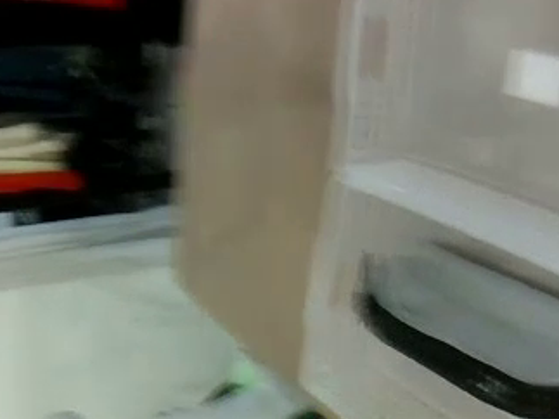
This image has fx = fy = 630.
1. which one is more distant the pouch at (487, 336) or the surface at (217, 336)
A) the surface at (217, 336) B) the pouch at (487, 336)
A
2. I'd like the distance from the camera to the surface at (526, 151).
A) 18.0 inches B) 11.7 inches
A
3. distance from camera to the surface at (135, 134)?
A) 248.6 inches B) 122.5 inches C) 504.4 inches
B
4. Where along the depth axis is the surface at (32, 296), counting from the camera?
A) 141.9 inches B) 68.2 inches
B
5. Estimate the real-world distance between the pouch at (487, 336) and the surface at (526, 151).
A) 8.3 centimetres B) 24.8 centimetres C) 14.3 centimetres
C
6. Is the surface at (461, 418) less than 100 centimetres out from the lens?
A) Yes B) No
A
